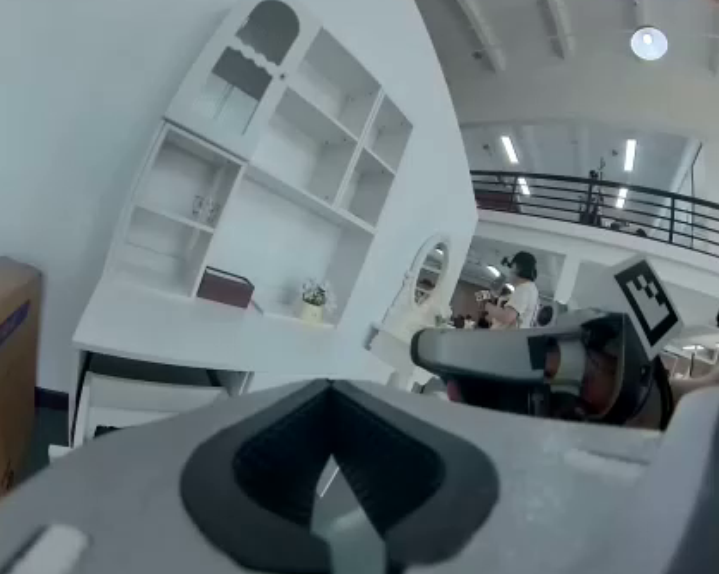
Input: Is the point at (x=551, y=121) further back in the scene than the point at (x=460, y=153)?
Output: Yep
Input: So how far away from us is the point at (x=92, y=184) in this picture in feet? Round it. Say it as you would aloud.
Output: Two feet
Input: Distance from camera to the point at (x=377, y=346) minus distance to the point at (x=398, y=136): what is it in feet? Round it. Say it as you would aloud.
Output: Two feet
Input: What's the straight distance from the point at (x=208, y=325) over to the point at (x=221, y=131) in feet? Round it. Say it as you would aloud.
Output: Two feet
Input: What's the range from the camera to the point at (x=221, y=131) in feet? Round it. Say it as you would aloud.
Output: Two feet
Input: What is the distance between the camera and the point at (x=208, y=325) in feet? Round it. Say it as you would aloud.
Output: Two feet
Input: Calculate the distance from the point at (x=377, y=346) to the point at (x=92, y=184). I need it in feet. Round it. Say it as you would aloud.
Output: Six feet
